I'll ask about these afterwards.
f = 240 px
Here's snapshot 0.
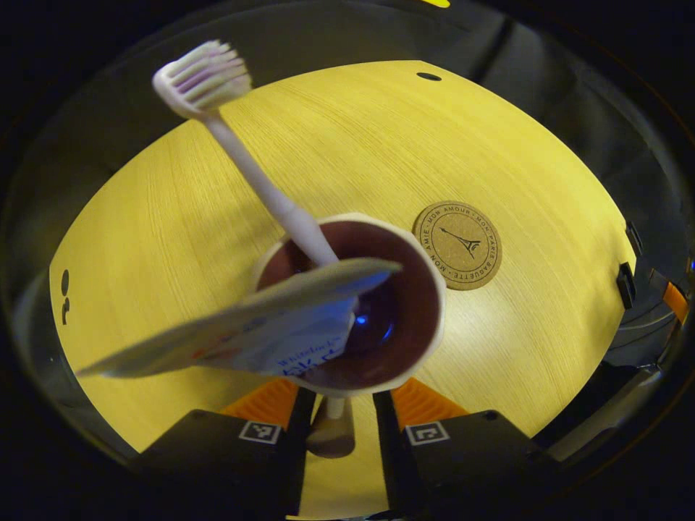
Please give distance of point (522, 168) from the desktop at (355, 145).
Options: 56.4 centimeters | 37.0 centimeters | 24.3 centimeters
24.3 centimeters
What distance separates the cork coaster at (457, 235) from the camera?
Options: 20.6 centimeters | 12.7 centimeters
20.6 centimeters
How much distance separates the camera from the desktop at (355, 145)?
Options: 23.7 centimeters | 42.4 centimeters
23.7 centimeters
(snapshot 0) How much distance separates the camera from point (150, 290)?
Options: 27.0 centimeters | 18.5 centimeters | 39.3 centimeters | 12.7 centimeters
18.5 centimeters
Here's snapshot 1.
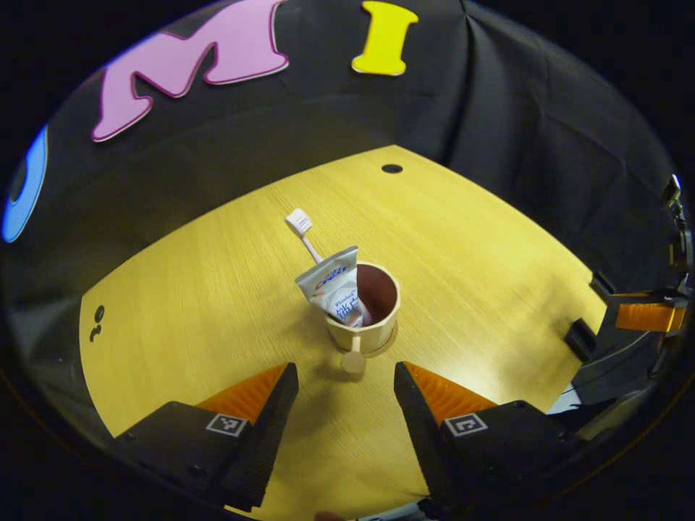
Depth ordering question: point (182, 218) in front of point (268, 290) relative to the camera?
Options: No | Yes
No
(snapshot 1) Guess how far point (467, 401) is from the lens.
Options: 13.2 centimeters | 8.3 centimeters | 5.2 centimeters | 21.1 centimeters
8.3 centimeters
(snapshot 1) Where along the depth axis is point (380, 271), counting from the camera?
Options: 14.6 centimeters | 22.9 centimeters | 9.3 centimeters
22.9 centimeters
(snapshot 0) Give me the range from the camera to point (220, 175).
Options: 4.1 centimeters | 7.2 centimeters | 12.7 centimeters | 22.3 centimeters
22.3 centimeters
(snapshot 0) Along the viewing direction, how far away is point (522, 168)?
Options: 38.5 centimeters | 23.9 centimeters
23.9 centimeters
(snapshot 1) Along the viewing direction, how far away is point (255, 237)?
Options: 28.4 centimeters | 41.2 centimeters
41.2 centimeters
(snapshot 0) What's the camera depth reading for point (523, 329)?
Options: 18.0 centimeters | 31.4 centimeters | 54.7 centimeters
18.0 centimeters
